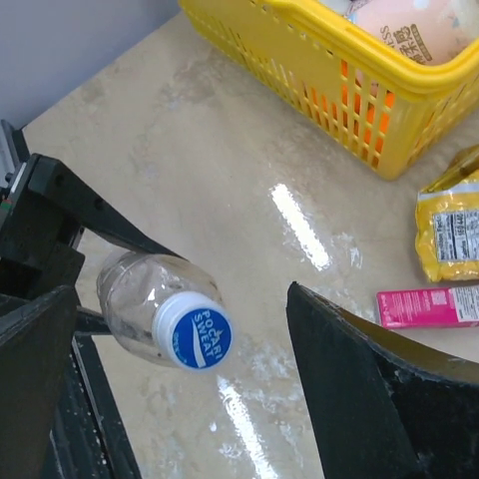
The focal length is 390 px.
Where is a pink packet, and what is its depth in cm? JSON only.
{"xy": [465, 306], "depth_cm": 36.5}
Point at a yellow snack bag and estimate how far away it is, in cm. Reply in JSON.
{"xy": [456, 207], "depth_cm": 38.2}
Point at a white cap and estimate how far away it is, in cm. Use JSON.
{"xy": [190, 314], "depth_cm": 16.0}
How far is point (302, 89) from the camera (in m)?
0.426
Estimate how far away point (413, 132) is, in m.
0.318
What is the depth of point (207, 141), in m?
0.556
